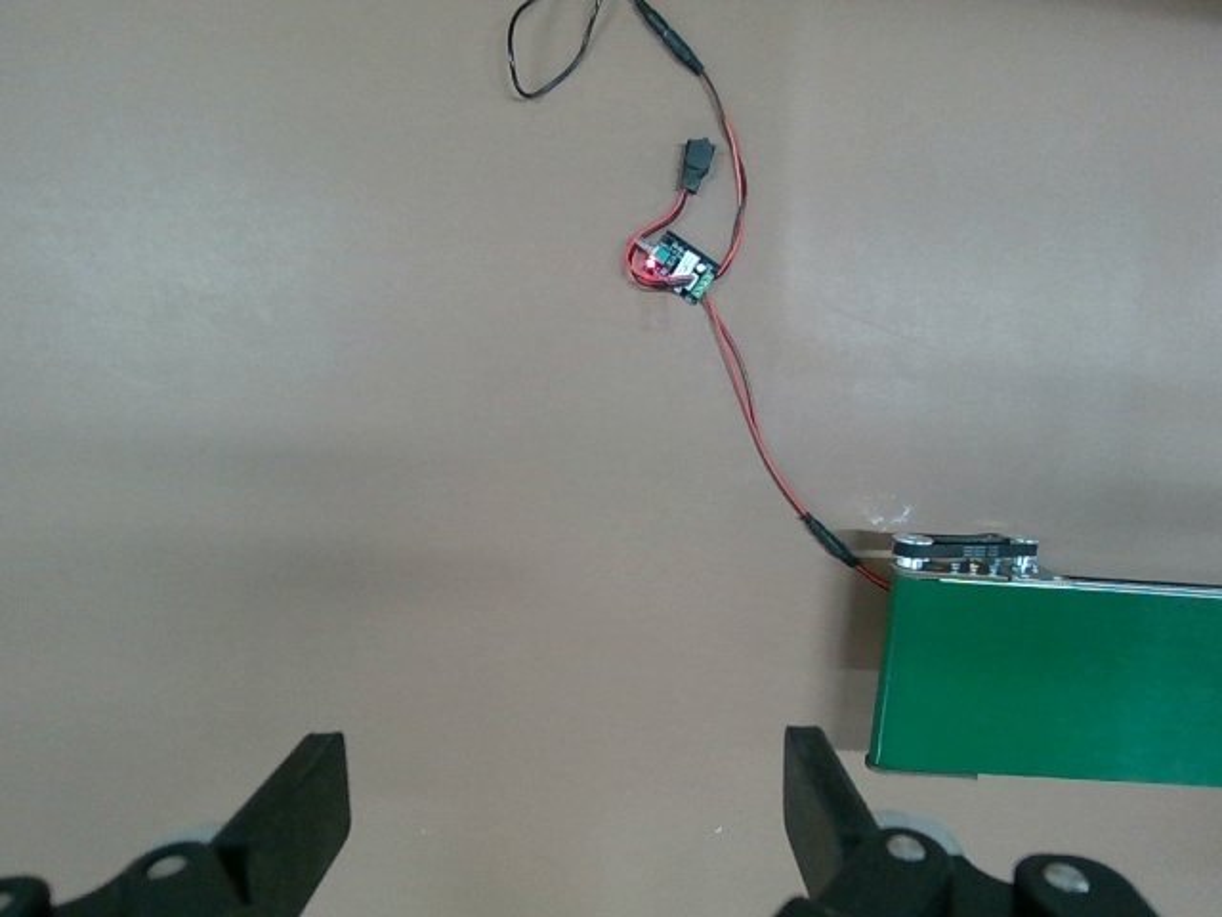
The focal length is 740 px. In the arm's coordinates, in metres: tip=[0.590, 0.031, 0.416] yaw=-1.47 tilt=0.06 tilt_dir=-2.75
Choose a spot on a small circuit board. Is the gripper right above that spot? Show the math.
Small circuit board: pixel (673, 258)
Spot straight below the gripper: (594, 467)
Offset right in the picture ~ 0.062 m
Offset up in the picture ~ 0.158 m
Picture right, in the arm's axes = (cos(yaw), sin(yaw)) = (cos(-1.47), sin(-1.47)) = (0.101, -0.995)
Picture up, in the arm's axes = (-sin(yaw), cos(yaw)) = (0.995, 0.101)
Move = offset right * picture right + offset up * picture up = 0.062 * (0.101, -0.995) + 0.158 * (0.995, 0.101) = (0.163, -0.046) m
New position = tip + move = (0.590, 0.031) + (0.163, -0.046) = (0.753, -0.015) m
Distance to move = sqrt(0.163**2 + (-0.046)**2) = 0.169 m
Lined up (within 0.02 m)? 0.169 >= 0.02, so no
